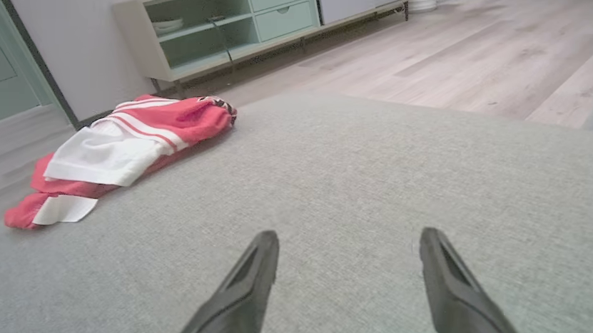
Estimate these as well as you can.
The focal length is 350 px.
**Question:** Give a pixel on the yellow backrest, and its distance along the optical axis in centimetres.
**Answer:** Not in this picture.

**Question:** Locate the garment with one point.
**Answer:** (115,147)

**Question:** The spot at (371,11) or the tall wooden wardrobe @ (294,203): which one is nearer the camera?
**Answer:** Not in frame.

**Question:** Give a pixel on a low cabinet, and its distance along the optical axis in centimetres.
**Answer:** (257,19), 207.0 cm

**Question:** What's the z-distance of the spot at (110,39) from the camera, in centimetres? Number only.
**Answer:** 200.3

